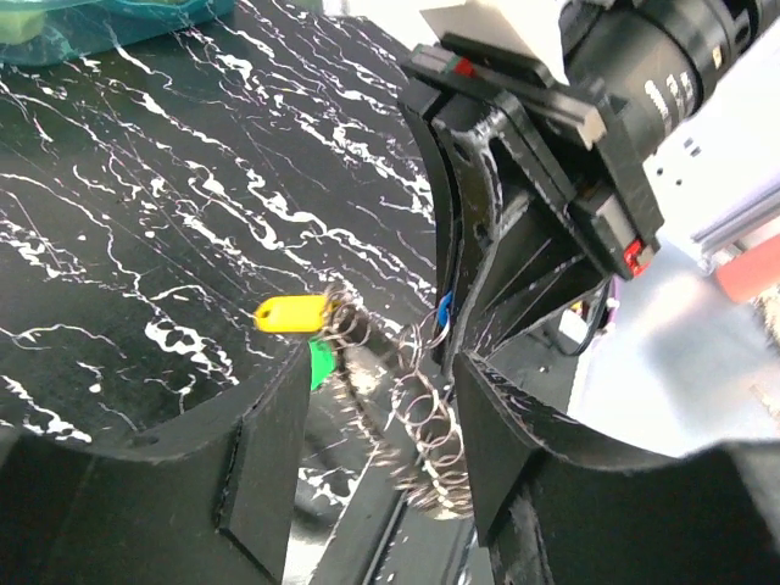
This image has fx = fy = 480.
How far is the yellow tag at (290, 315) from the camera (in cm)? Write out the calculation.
Actual span ≈ 2.0 cm
Edge pixels: (290, 296), (290, 332)
Span in the image = 332 - 296 = 36 px
Distance = focal length * actual span / span in the image = 480 * 2.0 / 36 = 26.7 cm
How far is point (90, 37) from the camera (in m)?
0.446
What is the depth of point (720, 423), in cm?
57.9
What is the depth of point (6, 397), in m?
0.302
